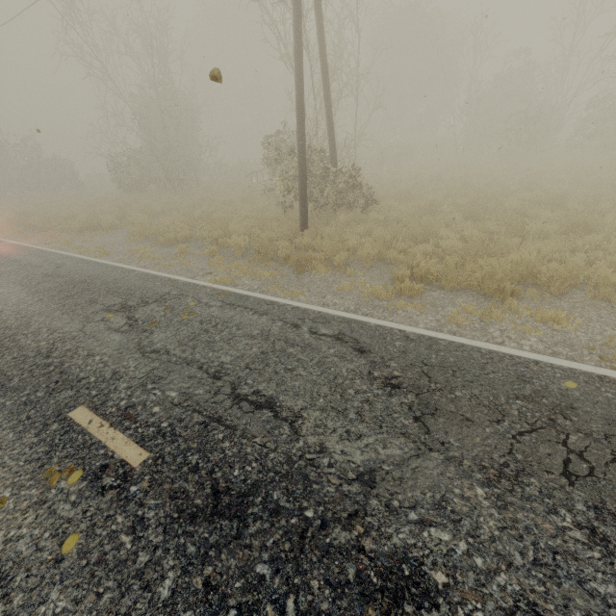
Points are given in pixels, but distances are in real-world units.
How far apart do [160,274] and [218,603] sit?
7.52m

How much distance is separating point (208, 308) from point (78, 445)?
3163 millimetres

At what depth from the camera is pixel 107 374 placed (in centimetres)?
452

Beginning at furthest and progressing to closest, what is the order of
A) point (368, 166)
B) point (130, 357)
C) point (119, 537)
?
point (368, 166), point (130, 357), point (119, 537)

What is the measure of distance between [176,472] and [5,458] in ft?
6.80

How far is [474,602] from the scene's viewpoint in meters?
2.04

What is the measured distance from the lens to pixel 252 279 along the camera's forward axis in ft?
25.4

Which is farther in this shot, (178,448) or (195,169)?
(195,169)

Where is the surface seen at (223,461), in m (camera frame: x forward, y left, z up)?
(3.11, 0.85, -1.55)

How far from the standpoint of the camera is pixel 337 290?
264 inches

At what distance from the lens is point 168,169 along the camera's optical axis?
22797 mm

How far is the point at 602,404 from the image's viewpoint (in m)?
3.35

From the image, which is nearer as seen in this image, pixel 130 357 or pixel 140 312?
pixel 130 357

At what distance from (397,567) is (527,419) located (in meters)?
2.08

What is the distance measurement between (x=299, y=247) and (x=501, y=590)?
338 inches

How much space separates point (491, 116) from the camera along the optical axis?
78.5ft

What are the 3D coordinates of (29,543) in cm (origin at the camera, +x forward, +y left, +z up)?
(262, 237, -201)

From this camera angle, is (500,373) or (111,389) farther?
(111,389)

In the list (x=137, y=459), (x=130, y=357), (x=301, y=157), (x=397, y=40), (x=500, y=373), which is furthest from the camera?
(x=397, y=40)

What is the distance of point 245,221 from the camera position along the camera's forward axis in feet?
38.0

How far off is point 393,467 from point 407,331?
245cm

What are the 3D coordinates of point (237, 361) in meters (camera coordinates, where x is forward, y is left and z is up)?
(4.53, 1.04, -0.79)

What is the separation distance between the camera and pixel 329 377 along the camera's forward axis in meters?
4.06
